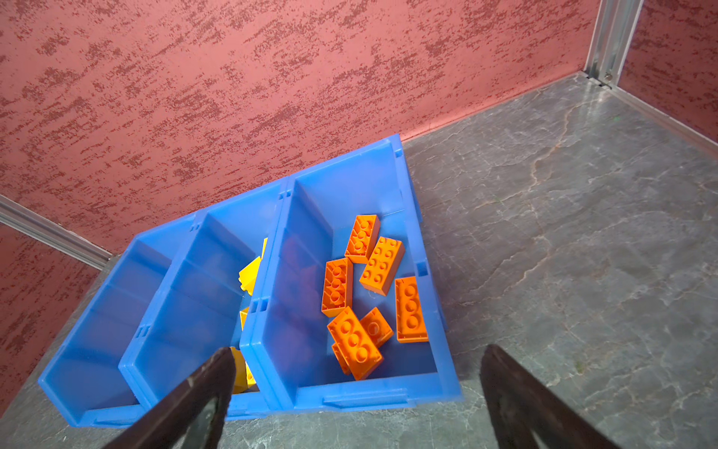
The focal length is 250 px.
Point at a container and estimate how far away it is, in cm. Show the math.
Location: (365, 400)
Opposite edges: (249, 308), (429, 267)
Size in pixels = √((429 - 249)² + (308 - 267)²) = 185 px
Actual size ≈ 16.1 cm
Depth = focal length × actual size / size in pixels = 250 × 16.1 / 185 = 21.8 cm
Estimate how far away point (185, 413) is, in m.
0.07
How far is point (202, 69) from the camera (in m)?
0.40
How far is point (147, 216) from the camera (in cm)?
62.2
